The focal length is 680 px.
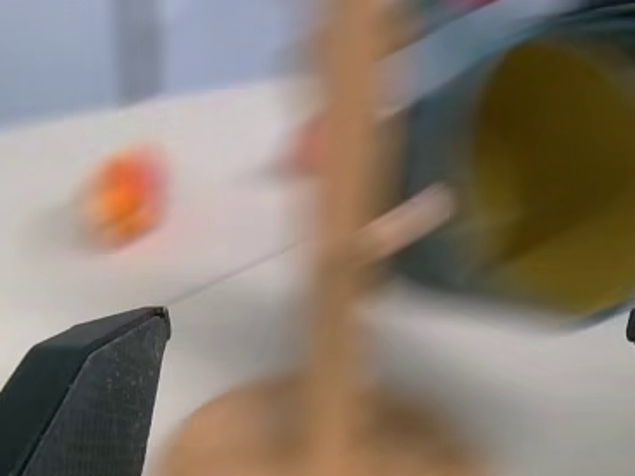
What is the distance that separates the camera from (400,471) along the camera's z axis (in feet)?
0.805

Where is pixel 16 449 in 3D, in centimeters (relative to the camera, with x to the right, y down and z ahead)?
(-2.8, 1.9, 6.2)

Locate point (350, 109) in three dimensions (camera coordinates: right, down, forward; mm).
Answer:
(9, -35, 185)

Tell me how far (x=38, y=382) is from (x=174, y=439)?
20.2 centimetres

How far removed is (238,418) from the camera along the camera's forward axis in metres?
0.264

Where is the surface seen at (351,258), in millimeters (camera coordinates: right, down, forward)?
(10, 6, 198)

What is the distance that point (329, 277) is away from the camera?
203 millimetres

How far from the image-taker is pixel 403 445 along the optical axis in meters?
0.257

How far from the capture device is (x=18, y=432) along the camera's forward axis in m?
0.063

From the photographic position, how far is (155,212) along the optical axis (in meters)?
0.470

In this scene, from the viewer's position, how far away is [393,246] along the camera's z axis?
19.9 centimetres

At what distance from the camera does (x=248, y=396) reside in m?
0.274

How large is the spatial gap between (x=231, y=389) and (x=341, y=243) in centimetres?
12.8

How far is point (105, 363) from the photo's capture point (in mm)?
77
